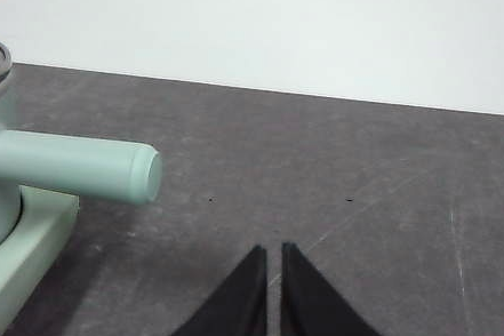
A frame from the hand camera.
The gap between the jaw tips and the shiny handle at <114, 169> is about 14.6 cm.
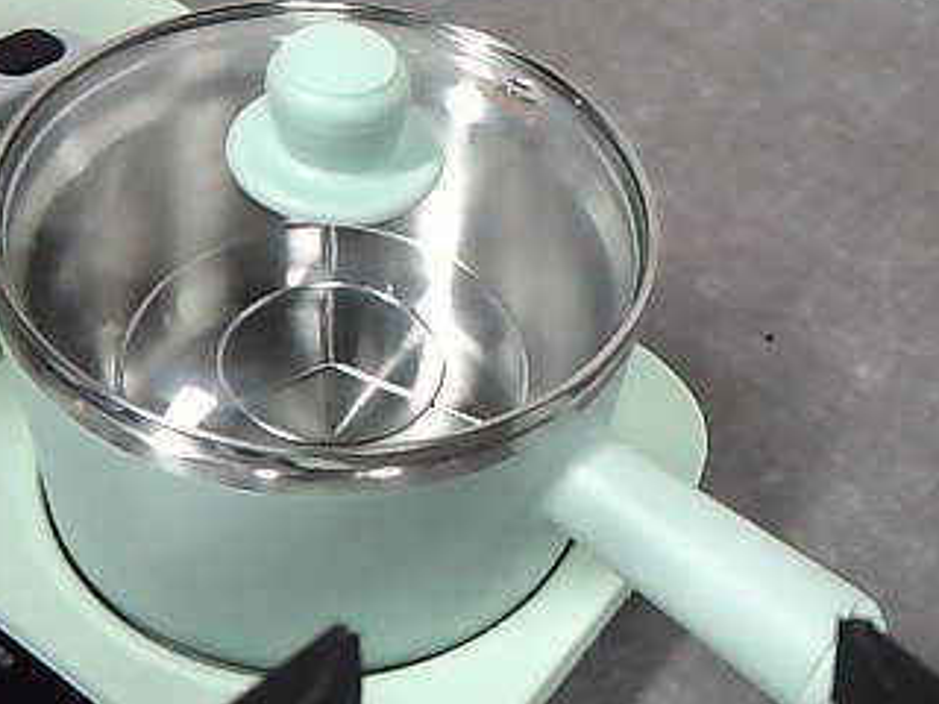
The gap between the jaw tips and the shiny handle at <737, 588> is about 17.8 cm.
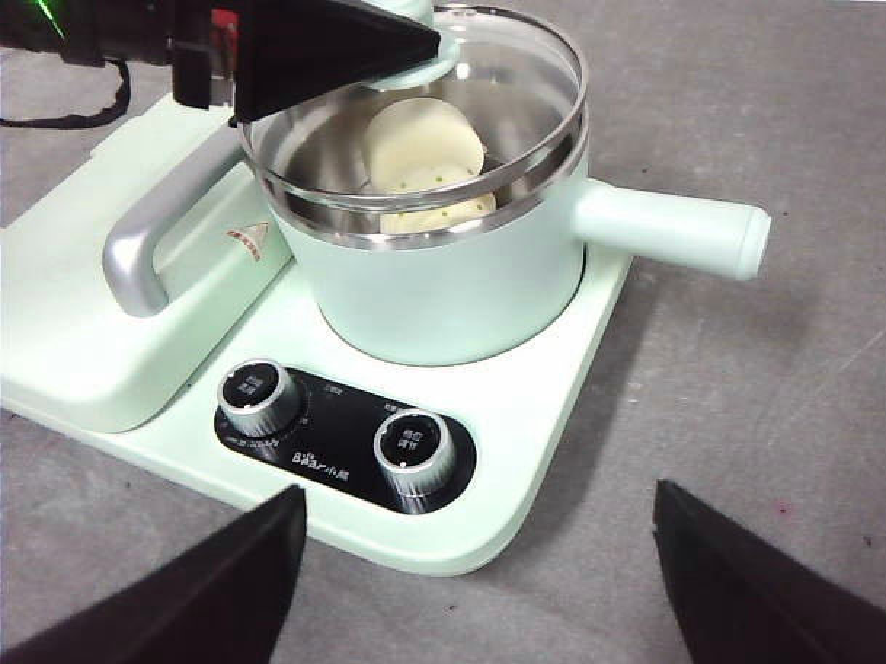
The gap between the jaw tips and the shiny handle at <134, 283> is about 25.7 cm.
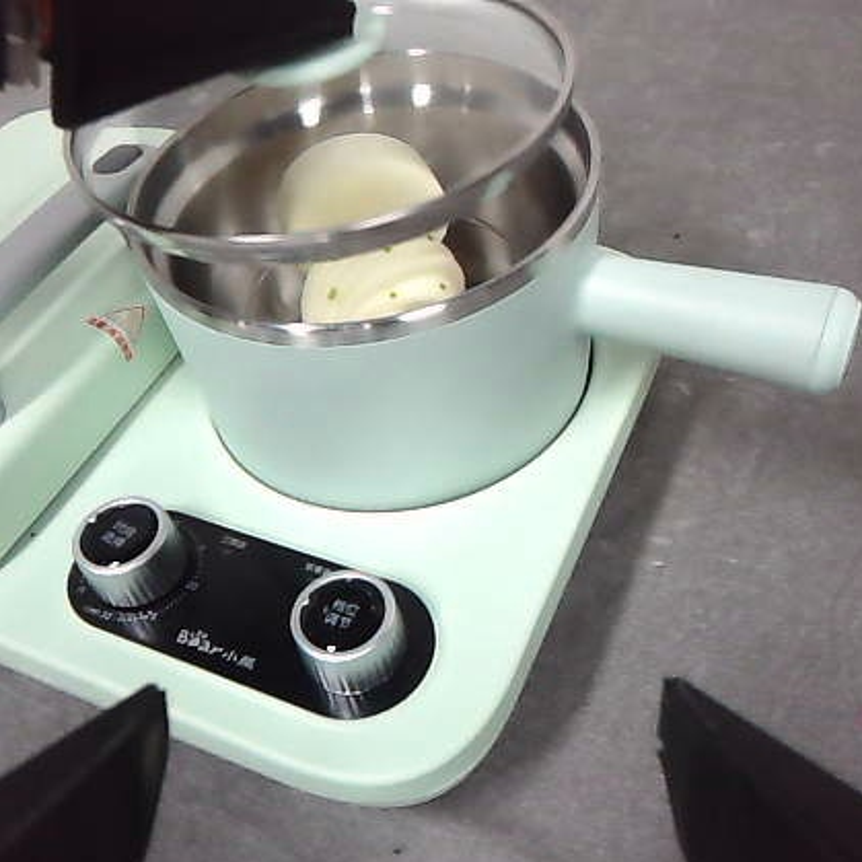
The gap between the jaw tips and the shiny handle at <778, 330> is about 19.5 cm.
